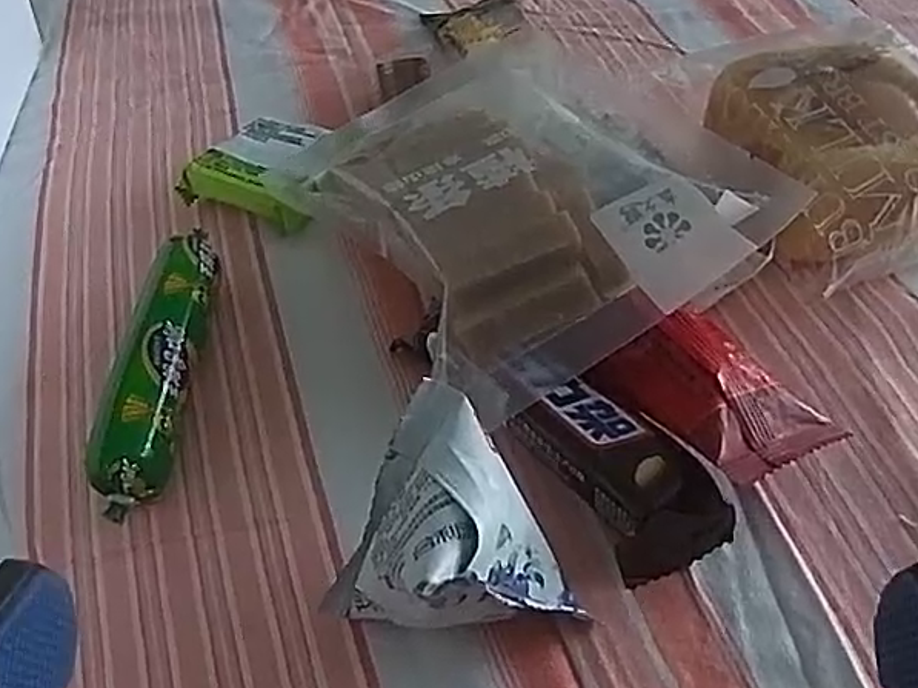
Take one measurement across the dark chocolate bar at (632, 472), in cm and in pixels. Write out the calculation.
Physical span ~ 2.8 cm
Opposite edges: (588, 505), (681, 437)
Apparent span = sqrt((681 - 588)**2 + (505 - 437)**2) = 115 px
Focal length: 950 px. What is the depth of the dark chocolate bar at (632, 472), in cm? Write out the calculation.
Depth = focal length * physical span / apparent span = 950 * 2.8 / 115 = 23.1 cm
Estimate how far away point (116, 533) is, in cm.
23.2
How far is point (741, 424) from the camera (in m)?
0.216
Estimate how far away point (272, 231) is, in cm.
31.9
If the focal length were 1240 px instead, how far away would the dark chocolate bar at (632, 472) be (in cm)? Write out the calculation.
Depth = focal length * physical span / apparent span = 1240 * 2.8 / 115 = 30.2 cm
